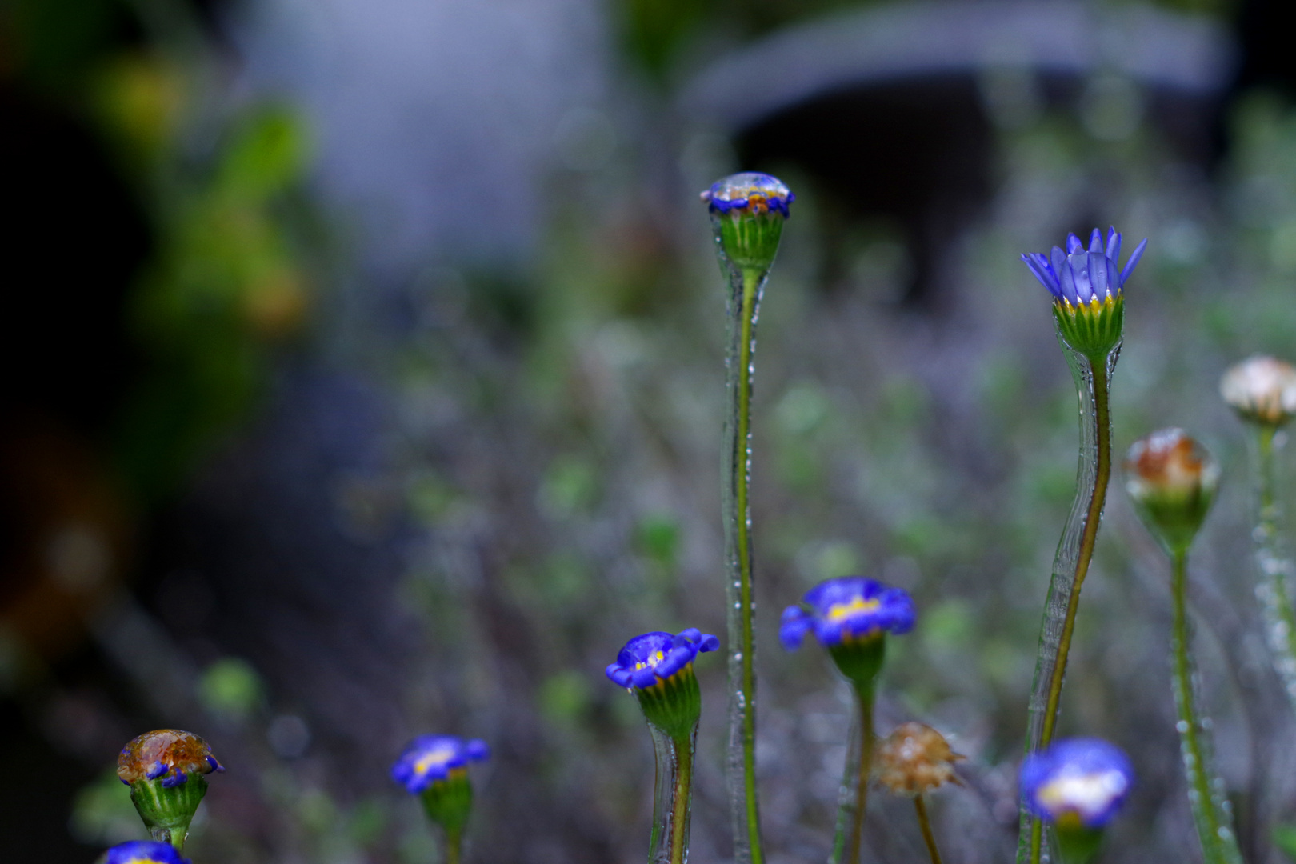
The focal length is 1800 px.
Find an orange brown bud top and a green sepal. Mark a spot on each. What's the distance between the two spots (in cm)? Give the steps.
Orange brown bud top: at (165, 758), depth ~ 20.0 cm
Green sepal: at (1174, 514), depth ~ 20.9 cm
Difference in the image plane ~ 11.8 cm
Depth difference = 20.9 - 20.0 = 0.9 cm
Total distance = sqrt(difference in the image plane**2 + depth difference**2) = sqrt(11.8**2 + 0.9**2) = 11.8 cm
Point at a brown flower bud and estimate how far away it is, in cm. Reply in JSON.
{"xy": [915, 759], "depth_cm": 20.9}
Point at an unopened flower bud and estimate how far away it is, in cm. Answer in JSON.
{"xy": [1170, 485], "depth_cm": 20.9}
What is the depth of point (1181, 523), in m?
0.21
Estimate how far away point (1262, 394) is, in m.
0.23
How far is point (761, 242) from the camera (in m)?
0.21
